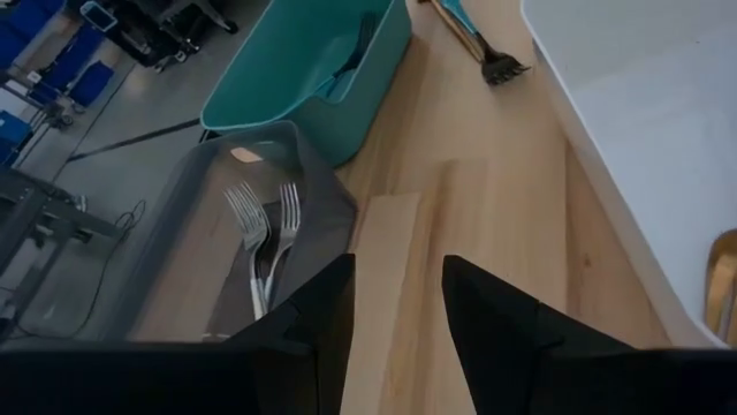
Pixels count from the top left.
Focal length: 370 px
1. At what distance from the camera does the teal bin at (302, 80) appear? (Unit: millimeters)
414 mm
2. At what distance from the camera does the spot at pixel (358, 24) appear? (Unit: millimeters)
410 mm
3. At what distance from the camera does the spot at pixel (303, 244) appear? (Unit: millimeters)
259 mm
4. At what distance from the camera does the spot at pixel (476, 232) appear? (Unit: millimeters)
229 mm
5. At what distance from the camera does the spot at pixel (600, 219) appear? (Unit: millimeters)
196 mm
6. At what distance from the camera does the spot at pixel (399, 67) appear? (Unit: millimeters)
351 mm
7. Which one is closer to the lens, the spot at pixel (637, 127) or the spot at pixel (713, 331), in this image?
The spot at pixel (713, 331)
